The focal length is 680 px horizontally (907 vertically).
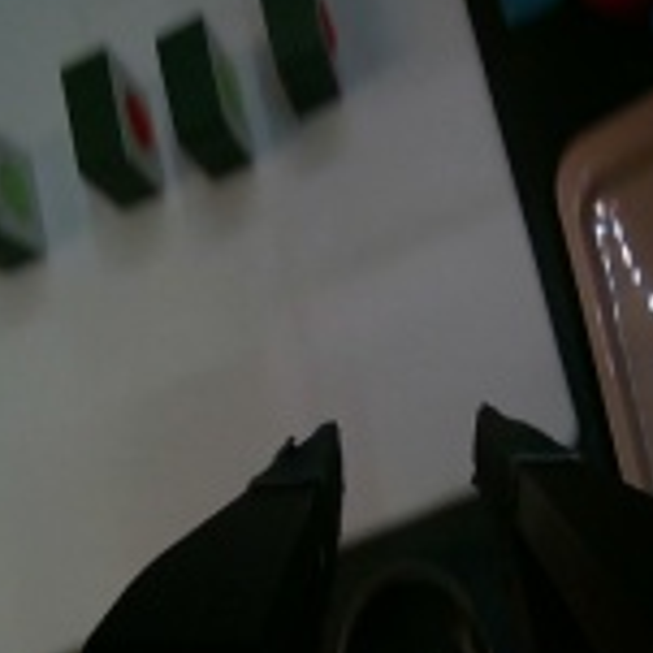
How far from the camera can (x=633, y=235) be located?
0.260 metres

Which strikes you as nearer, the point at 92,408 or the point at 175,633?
the point at 175,633

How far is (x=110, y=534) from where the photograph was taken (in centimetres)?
28.9

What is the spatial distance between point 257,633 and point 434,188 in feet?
0.728

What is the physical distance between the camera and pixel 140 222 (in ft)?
1.012

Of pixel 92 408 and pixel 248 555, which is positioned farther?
pixel 92 408

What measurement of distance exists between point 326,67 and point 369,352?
0.089m

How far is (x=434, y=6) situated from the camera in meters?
0.295

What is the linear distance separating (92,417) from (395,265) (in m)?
0.139

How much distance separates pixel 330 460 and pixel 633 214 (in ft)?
0.601

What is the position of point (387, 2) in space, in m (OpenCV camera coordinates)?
(0.027, -0.106, 0.300)

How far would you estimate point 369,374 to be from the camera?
0.273 meters

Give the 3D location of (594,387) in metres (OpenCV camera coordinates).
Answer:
(0.104, 0.018, 0.255)

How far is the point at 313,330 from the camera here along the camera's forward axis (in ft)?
0.926

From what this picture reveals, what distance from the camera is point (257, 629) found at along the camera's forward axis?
3.06 inches

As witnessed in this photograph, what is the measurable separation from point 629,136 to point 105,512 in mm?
245

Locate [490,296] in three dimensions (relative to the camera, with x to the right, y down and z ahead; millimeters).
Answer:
(66, -9, 268)

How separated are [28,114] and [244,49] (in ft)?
0.349

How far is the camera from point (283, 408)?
0.280 metres

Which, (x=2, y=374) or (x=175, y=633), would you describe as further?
(x=2, y=374)

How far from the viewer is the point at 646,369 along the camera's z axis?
0.824ft
